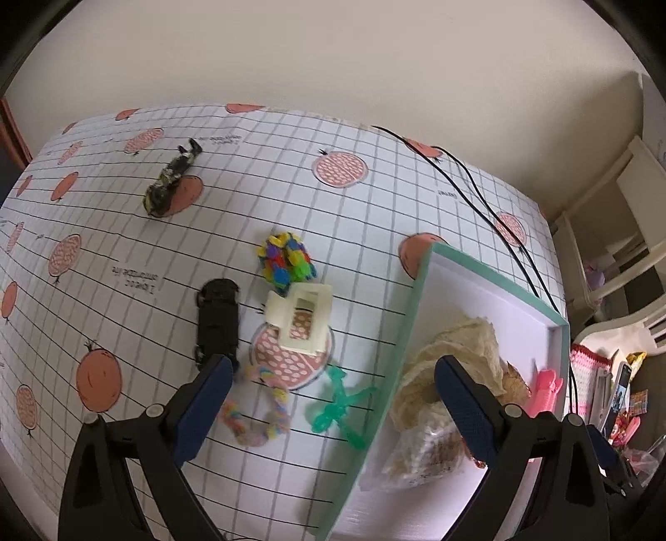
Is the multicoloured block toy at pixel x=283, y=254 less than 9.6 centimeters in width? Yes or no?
Yes.

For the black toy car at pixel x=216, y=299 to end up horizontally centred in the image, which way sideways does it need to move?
right

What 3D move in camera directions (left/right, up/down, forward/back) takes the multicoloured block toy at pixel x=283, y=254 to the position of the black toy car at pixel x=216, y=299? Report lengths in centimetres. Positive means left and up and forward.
(+5.1, -3.5, -1.4)

